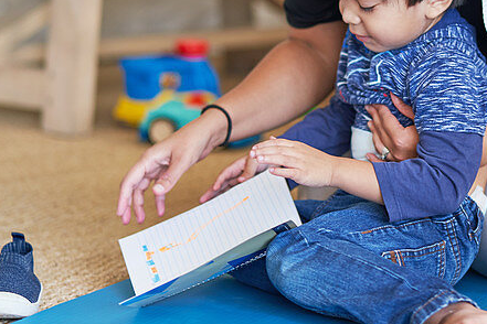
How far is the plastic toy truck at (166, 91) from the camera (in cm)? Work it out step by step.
Edge pixels: (113, 113), (219, 78)
Physical size: about 23.8 cm
Size in the image = sqrt((219 - 113)^2 + (113 - 78)^2) = 112 px
Focal length: about 1060 px
Depth = focal length * physical size / size in the image = 1060 * 23.8 / 112 = 225.2 cm
